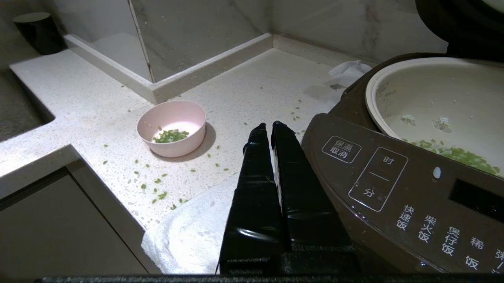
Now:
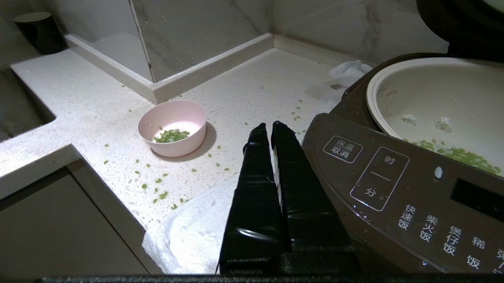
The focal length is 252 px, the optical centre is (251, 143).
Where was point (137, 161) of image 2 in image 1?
[136, 161]
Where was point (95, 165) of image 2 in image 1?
[95, 165]
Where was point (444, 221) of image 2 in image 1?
[442, 221]
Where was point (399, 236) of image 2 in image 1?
[397, 236]
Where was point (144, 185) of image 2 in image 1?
[143, 186]
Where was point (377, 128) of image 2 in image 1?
[375, 128]
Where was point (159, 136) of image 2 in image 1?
[158, 136]
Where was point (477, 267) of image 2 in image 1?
[475, 267]
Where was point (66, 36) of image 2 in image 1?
[65, 36]
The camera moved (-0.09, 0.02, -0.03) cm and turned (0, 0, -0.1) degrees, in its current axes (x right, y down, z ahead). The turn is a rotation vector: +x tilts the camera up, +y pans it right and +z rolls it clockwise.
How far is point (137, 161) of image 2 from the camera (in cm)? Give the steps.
Same point in image 1: (136, 161)
Lens distortion: small
Corrected for the turn = (136, 161) rotated by (0, 0, 0.1) degrees = (136, 161)
Disparity in x = 136 − 137 = -1 px, too small to triangulate
Estimated depth ≈ 42.7 cm
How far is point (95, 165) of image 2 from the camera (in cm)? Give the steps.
Same point in image 1: (95, 165)
Lens distortion: small
Corrected for the turn = (95, 165) rotated by (0, 0, 0.1) degrees = (95, 165)
Disparity in x = 95 − 95 = 0 px, too small to triangulate
Estimated depth ≈ 42.3 cm
